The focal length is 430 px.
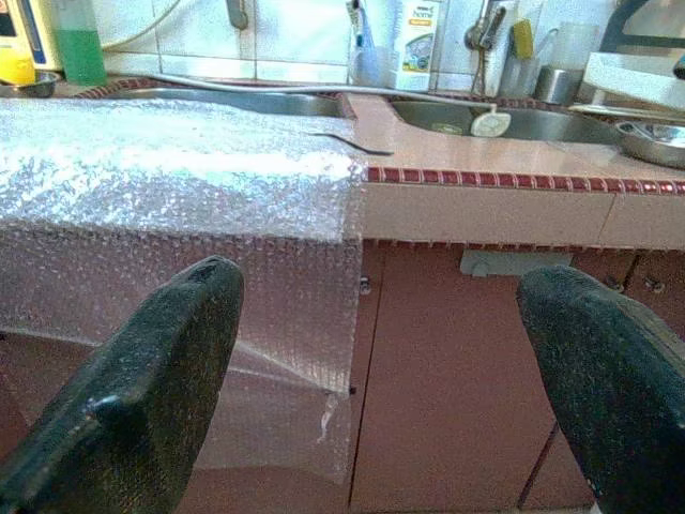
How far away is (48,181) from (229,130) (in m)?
0.170

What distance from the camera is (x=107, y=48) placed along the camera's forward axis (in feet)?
2.758

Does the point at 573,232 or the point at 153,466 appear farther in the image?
the point at 573,232

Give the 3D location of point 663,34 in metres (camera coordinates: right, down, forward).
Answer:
(0.632, -0.425, 0.838)

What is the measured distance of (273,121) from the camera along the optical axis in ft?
1.623

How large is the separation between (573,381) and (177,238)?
0.378m

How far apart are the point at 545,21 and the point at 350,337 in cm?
79.2

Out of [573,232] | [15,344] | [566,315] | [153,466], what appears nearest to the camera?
[153,466]

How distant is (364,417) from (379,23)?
735 millimetres

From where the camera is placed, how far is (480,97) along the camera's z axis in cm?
87.7

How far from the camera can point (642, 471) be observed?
62 mm

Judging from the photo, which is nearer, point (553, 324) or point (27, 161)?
point (553, 324)

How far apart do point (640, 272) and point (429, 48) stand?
53.9cm

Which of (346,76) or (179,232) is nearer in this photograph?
(179,232)

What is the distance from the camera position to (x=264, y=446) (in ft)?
2.167

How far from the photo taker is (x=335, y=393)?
55.6 cm

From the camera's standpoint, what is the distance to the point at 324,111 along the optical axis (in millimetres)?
812

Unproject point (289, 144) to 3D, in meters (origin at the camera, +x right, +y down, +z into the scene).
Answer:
(-0.049, -0.105, 0.420)

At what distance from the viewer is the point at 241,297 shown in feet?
0.327

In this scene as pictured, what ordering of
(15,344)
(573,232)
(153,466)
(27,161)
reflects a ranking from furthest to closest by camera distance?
(15,344) > (573,232) > (27,161) > (153,466)

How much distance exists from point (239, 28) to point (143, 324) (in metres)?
0.873

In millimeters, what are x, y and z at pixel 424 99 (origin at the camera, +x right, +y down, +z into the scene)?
(162, -294, 824)

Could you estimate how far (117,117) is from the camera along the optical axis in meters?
0.464
